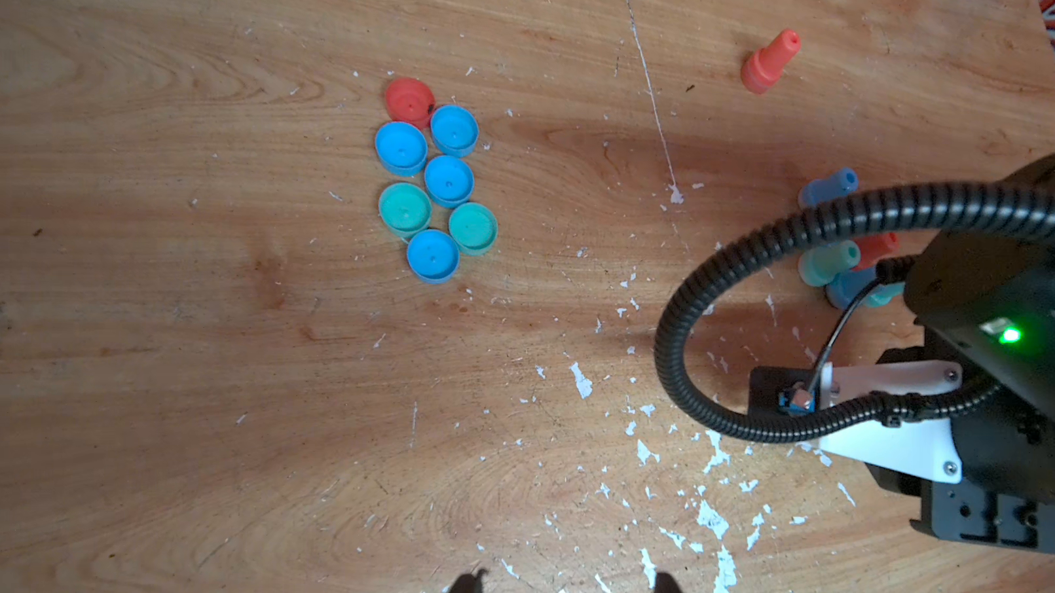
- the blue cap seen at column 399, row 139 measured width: 3cm
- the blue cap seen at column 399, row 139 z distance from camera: 24cm
